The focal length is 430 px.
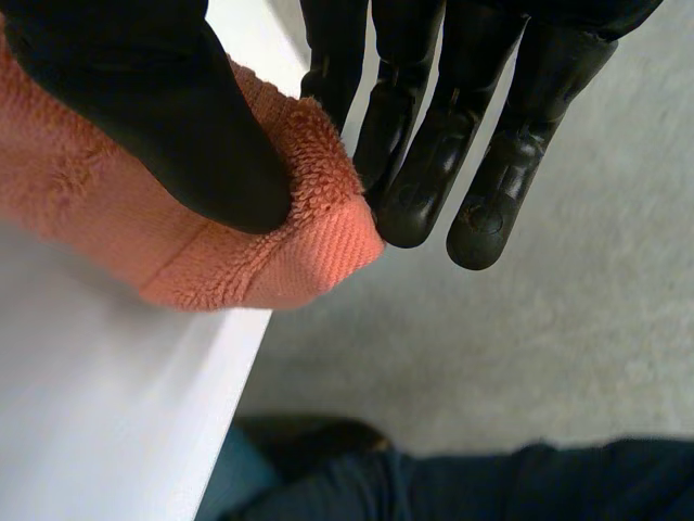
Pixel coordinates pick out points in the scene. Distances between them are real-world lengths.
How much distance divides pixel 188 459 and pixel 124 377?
54 mm

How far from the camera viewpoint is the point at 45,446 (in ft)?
0.501

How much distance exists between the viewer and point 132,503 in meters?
0.176

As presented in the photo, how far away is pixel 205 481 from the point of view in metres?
0.212

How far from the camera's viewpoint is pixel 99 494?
0.165 meters

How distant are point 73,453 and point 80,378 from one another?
0.028m

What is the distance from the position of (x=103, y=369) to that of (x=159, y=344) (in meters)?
0.032

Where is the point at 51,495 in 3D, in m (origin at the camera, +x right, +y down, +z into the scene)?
(-0.104, 0.085, 0.151)

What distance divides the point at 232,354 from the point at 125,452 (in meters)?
0.083

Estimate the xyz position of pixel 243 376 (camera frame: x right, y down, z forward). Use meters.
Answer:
(-0.060, 0.072, 0.258)

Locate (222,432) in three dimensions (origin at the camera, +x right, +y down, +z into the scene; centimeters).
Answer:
(-6.5, 9.5, 23.1)

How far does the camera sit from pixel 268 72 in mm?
417

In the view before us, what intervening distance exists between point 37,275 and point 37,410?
5.0 cm

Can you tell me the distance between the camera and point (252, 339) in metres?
0.275

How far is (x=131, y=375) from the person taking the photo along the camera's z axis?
0.191m

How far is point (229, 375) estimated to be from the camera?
247 mm

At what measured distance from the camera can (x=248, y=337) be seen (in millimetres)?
272

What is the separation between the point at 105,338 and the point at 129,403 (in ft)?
0.100
